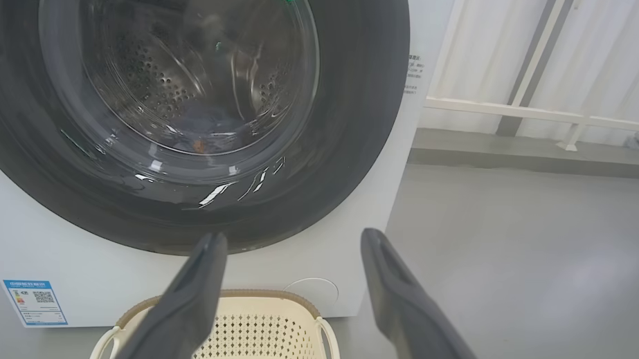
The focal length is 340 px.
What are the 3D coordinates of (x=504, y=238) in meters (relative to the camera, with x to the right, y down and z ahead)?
(0.512, 0.166, 0.946)

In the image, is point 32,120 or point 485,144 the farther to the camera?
point 485,144

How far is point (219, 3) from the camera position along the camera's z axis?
341 millimetres

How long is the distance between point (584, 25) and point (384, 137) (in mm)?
1391

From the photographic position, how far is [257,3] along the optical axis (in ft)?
1.110

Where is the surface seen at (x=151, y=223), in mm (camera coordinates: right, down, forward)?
(-203, 55, 400)

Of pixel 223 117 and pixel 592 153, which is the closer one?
pixel 223 117

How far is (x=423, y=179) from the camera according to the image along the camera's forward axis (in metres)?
1.211

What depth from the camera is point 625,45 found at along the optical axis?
1326 millimetres

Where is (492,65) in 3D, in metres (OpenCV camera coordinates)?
(0.664, -0.437, 1.305)

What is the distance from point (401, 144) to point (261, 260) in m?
0.263

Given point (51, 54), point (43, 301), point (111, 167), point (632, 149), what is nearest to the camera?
point (51, 54)

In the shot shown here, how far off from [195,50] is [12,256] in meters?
0.373

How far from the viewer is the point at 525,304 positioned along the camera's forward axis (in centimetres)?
74.0

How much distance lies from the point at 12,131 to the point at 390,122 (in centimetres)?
39.7

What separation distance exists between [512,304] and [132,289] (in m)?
0.746

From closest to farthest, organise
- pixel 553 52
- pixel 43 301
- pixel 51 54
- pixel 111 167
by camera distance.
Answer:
pixel 51 54 → pixel 111 167 → pixel 43 301 → pixel 553 52

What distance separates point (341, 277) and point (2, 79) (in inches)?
19.85

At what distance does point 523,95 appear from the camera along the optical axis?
4.521 feet

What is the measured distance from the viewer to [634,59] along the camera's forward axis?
1368 mm

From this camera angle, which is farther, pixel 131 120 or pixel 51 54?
pixel 131 120

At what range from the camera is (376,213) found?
0.500 metres

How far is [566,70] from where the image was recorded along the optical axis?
4.435 feet
